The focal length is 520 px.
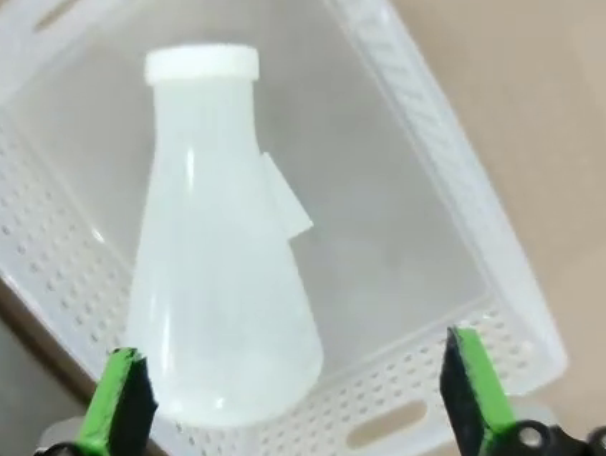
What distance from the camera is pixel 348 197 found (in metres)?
0.291

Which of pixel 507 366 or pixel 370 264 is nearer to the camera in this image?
pixel 507 366

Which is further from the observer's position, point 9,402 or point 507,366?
point 9,402

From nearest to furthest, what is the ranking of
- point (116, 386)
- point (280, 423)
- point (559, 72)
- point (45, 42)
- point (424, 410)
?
point (116, 386) → point (45, 42) → point (559, 72) → point (424, 410) → point (280, 423)

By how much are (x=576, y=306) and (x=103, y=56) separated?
0.338 m

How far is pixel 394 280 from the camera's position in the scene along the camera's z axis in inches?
12.23

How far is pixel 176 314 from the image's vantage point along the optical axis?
233 mm

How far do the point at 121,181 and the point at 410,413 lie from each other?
21.8 cm

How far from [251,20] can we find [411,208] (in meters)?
0.137

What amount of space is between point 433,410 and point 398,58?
0.643 ft

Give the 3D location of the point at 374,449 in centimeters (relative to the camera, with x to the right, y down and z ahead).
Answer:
(4.2, 12.9, 28.2)

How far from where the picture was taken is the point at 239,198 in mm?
241

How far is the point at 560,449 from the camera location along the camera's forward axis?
3.44 inches

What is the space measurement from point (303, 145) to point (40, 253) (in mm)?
153

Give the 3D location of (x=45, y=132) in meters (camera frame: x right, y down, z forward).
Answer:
(-0.150, -0.056, 0.274)

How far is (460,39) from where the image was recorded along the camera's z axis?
0.258 metres

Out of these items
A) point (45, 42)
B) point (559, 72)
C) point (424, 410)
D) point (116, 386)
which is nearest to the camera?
point (116, 386)

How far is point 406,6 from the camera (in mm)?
252

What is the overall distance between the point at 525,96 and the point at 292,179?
0.461 ft

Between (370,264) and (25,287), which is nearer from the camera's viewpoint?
(25,287)

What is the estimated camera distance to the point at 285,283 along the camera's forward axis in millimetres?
259

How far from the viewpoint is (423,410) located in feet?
0.952

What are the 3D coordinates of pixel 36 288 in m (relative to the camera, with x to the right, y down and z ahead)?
(-0.133, 0.030, 0.235)
